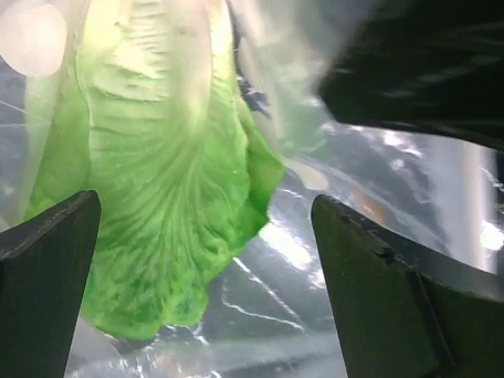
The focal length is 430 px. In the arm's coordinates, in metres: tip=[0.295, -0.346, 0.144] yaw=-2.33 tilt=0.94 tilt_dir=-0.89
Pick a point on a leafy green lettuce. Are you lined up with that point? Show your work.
Leafy green lettuce: pixel (155, 130)
Spot straight below the gripper: (192, 202)
Error right in the image ≈ -0.016 m
Error up in the image ≈ 0.029 m
Image right, in the arm's axes = (cos(yaw), sin(yaw)) = (cos(-2.33), sin(-2.33)) = (-0.688, -0.725)
Image up, in the arm's axes = (-sin(yaw), cos(yaw)) = (0.725, -0.688)
Move = error right × image right + error up × image up = -0.016 × (-0.688, -0.725) + 0.029 × (0.725, -0.688) = (0.032, -0.008) m
Target = tip + move = (0.295, -0.346) + (0.032, -0.008) = (0.327, -0.354) m
Distance to move = √(0.032² + (-0.008)²) = 0.033 m
Lined up (within 0.02 m)? 0.033 ≥ 0.02, so no
